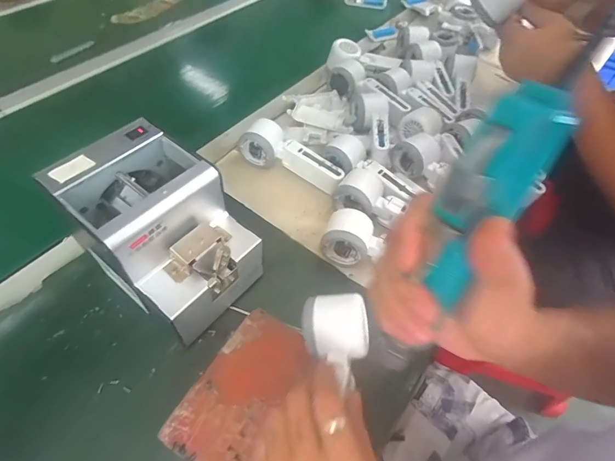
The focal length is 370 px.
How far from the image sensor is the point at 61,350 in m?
0.386

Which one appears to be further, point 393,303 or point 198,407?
point 198,407

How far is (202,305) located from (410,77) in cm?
53.3

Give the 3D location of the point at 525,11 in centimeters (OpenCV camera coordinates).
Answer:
(31.6, -31.7, 52.9)

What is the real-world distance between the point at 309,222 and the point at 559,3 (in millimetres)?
513

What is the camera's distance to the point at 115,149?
367mm

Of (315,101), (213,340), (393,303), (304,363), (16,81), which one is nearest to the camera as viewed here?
(393,303)

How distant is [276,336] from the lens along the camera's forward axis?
1.238ft

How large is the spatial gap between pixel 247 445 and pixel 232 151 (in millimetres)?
407

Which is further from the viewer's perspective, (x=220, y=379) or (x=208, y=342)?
(x=208, y=342)

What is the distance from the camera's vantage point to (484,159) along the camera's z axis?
0.161 metres

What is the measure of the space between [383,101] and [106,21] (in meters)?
0.679

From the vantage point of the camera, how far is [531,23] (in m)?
0.536

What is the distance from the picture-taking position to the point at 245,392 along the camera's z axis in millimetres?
339

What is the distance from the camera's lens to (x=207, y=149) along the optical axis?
1.938 feet

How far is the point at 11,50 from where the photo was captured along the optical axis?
32.03 inches

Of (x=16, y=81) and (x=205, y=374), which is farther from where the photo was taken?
(x=16, y=81)

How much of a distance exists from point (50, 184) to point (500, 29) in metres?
0.620

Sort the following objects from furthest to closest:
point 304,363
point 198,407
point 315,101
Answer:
point 315,101 > point 304,363 > point 198,407

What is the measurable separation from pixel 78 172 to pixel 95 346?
0.610 ft

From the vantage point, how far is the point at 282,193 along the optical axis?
53.9 centimetres

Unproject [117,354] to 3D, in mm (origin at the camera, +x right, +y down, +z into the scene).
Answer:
(-203, 133, 391)

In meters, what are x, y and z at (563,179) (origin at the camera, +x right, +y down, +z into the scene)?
(0.440, -0.088, 0.626)
